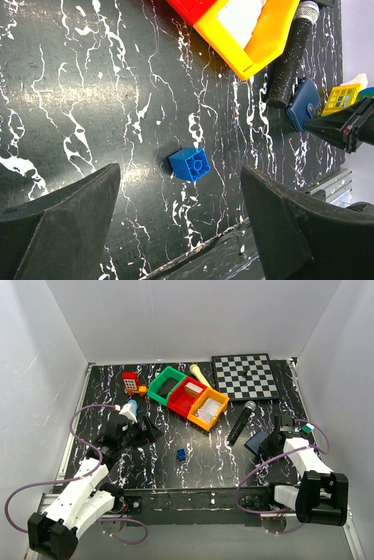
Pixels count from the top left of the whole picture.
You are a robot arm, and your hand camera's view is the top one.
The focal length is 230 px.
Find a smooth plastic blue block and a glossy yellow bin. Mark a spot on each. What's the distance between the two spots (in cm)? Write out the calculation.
Smooth plastic blue block: at (190, 165), depth ≈ 28.9 cm
Glossy yellow bin: at (274, 32), depth ≈ 34.4 cm
Gap in the image plane ≈ 23.6 cm
Depth gap = 34.4 − 28.9 = 5.5 cm
Straight-line distance = √(gap in the image plane² + depth gap²) = √(23.6² + 5.5²) = 24.2 cm
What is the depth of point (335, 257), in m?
0.060
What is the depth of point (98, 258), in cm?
11.3
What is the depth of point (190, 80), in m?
0.330
